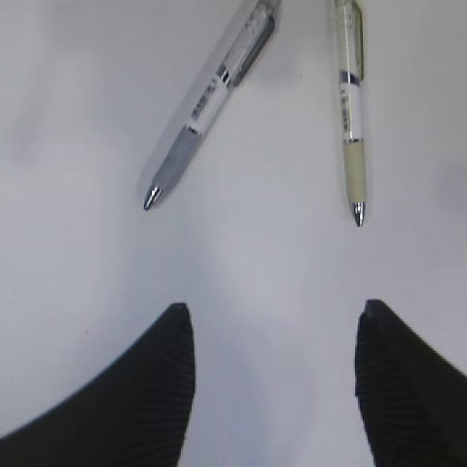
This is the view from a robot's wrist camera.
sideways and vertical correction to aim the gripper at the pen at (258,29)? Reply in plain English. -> The horizontal and vertical correction to target the pen at (258,29) is 0.5 centimeters left and 5.6 centimeters up.
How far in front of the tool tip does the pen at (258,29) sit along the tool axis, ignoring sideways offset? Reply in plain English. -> The along-axis distance from the fingertips to the pen at (258,29) works out to 18.9 centimeters.
